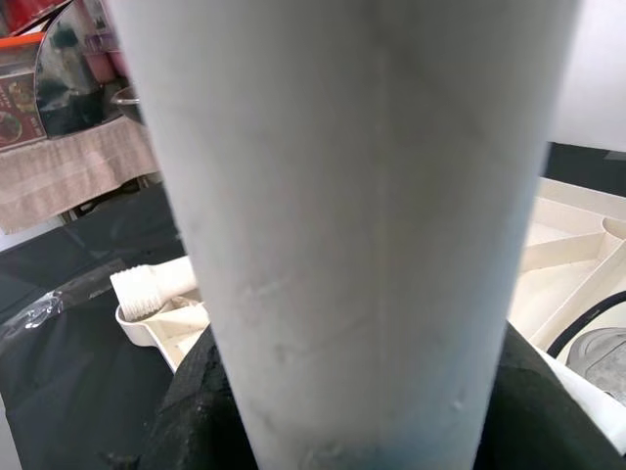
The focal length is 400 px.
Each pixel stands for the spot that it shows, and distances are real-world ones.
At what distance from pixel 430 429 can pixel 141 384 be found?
365mm

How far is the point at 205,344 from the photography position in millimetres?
78

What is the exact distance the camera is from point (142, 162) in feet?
4.13

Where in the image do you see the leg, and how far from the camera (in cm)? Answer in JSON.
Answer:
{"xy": [352, 235], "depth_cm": 4.7}

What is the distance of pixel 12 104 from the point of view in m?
1.04

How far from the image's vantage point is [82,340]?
41.7cm

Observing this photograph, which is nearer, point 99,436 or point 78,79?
point 99,436

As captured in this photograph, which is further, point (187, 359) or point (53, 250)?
point (53, 250)

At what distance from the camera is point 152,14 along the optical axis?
4.3 cm

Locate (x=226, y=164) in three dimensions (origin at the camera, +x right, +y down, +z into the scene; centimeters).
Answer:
(-1.0, -0.8, 4.7)

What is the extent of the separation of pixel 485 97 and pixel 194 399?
6.3cm

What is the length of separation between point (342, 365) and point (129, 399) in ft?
1.20

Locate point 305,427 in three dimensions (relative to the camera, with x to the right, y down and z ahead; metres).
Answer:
(-0.001, 0.030, 0.061)

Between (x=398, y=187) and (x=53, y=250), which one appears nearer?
(x=398, y=187)

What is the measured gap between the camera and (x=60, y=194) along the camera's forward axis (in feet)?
3.77

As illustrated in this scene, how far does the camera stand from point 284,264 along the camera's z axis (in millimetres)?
50

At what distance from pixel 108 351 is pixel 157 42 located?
0.43 m

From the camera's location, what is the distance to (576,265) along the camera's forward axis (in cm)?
40.8
